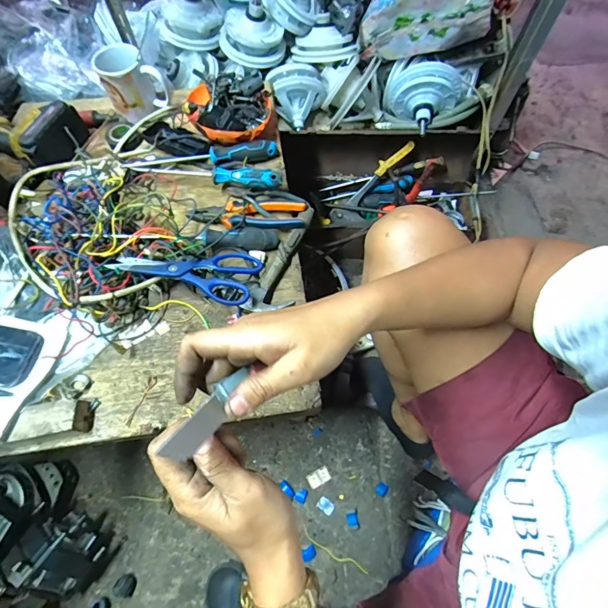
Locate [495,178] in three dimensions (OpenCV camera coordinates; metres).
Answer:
(0.549, -0.362, 1.107)

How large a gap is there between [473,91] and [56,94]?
0.833 meters

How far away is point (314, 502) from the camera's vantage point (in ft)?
2.428

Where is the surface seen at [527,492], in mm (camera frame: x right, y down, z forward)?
(164, 138, 283)

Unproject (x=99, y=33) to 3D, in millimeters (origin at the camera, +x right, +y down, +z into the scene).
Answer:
(-422, -559, 798)

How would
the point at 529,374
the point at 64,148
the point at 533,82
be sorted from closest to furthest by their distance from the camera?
1. the point at 529,374
2. the point at 64,148
3. the point at 533,82

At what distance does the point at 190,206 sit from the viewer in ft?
2.090

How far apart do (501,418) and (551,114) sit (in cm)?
123.8

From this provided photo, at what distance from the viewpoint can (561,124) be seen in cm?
123.3

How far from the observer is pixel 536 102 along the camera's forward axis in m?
1.265

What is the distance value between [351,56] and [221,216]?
0.500 m

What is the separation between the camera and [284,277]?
23.17 inches

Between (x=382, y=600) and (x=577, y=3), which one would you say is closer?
(x=382, y=600)

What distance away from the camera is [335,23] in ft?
2.634

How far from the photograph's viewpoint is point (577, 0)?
1.949m

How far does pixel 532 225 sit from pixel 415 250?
79.7 cm

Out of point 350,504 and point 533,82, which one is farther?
point 533,82

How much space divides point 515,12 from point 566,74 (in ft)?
2.387

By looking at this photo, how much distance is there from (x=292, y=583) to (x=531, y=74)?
166.1 cm

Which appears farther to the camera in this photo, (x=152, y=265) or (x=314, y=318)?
(x=152, y=265)

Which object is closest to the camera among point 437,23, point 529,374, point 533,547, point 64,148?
point 533,547

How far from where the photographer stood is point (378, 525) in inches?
28.60

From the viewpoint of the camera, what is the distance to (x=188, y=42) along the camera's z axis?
868 mm
